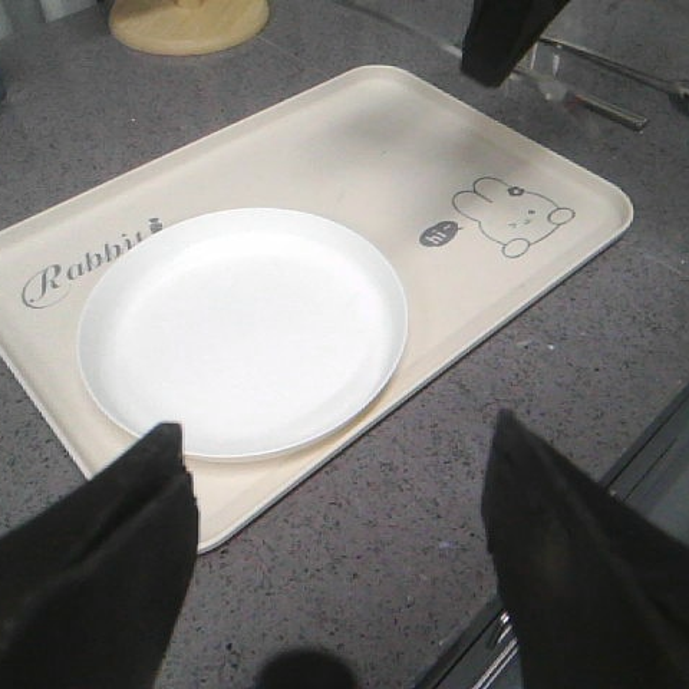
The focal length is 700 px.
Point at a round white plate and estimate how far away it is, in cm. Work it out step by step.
Position in the image: (249, 326)
Edge pixels: (79, 361), (404, 307)
Size in the image = sqrt((404 - 79)^2 + (361 - 307)^2) = 329 px
Actual size ≈ 18.0 cm
Distance = focal length * actual size / size in the image = 700 * 18.0 / 329 = 38.3 cm
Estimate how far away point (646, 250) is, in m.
0.452
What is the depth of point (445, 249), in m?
0.455
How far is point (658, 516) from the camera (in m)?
1.167
